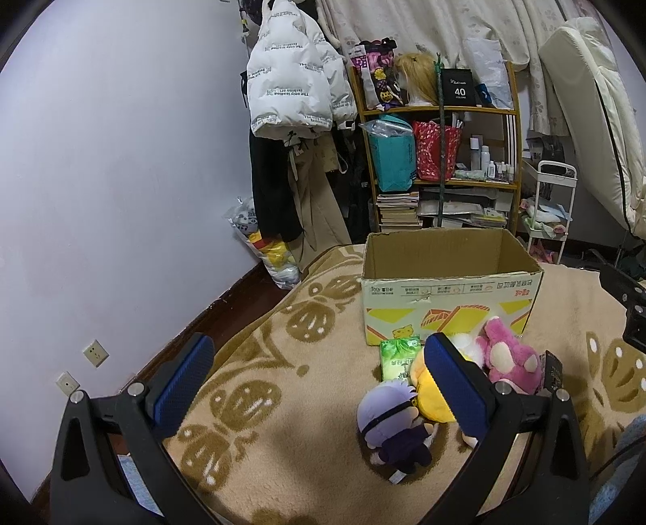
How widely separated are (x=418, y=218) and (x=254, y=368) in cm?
97.2

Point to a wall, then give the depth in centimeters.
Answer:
(121, 162), 66.7 centimeters

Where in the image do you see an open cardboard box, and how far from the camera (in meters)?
(448, 291), 0.260 meters

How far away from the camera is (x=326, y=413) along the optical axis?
26.5 centimetres

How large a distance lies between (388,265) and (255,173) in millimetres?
785

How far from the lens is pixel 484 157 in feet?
2.813

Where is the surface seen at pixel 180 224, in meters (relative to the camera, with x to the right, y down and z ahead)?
(-0.593, -0.164, 0.941)

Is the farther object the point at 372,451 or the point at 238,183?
the point at 238,183

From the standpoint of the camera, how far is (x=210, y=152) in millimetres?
989

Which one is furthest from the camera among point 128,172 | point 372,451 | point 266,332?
point 128,172

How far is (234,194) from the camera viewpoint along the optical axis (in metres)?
1.139

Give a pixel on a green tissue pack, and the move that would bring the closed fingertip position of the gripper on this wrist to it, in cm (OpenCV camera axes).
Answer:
[398, 358], offset (9.7, 8.1, 14.8)

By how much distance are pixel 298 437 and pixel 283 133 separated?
2.757ft

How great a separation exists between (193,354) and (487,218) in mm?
1191

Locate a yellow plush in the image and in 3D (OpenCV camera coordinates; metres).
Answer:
(432,396), at (0.114, 0.135, 0.207)

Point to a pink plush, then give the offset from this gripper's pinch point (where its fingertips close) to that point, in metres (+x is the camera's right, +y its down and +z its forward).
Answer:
(509, 360), offset (0.223, 0.079, 0.082)

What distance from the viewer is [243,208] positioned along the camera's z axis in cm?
110.9

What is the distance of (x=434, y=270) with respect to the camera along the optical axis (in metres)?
0.402

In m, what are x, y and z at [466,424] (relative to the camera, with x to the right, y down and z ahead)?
(0.050, 0.055, 0.061)

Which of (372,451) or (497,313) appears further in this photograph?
(497,313)

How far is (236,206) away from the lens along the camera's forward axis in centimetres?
111.3

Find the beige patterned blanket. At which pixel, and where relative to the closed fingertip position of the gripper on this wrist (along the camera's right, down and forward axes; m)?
[283,364], offset (-0.055, 0.119, 0.226)

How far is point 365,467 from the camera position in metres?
0.197
